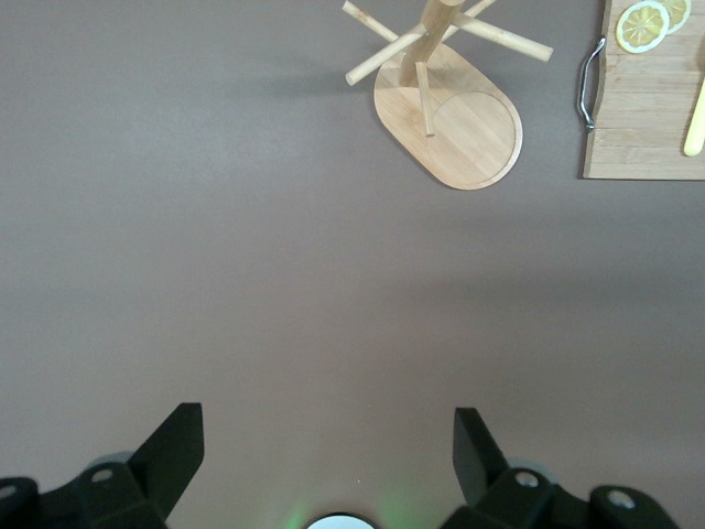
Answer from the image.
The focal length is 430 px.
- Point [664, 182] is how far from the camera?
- 58.8 centimeters
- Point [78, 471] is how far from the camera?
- 69.6 centimeters
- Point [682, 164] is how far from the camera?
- 56.7 centimeters
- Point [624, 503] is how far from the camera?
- 9.3 centimeters
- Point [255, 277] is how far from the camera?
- 62.1 centimeters
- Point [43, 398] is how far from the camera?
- 66.6 centimeters
